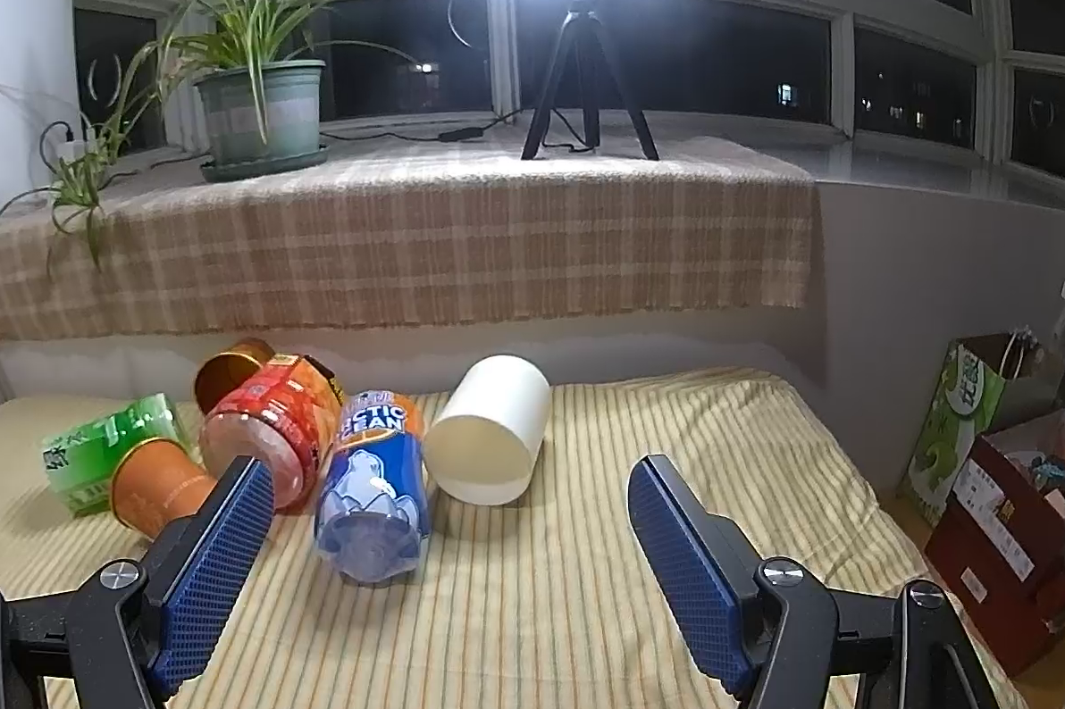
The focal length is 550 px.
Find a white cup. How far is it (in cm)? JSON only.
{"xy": [488, 431], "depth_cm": 32.8}
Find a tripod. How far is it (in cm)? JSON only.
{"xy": [591, 37], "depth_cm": 47.1}
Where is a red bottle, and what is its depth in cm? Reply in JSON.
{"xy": [274, 431], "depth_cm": 32.5}
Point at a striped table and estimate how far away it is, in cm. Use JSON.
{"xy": [463, 660], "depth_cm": 23.9}
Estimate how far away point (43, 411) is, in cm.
47.5
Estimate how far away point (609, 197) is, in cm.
43.7
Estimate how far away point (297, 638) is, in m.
0.252
